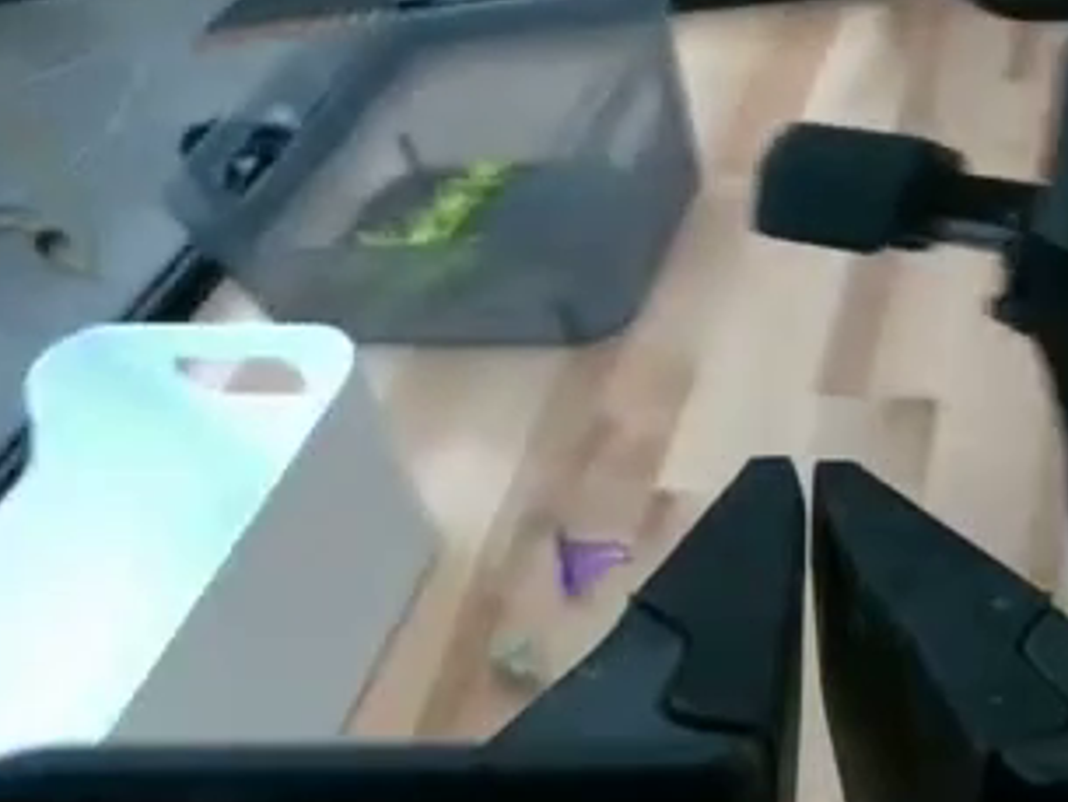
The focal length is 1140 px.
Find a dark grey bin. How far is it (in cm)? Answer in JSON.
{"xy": [526, 89], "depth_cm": 56.2}
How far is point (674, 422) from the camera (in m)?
0.395
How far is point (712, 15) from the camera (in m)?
0.611
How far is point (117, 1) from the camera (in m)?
3.700
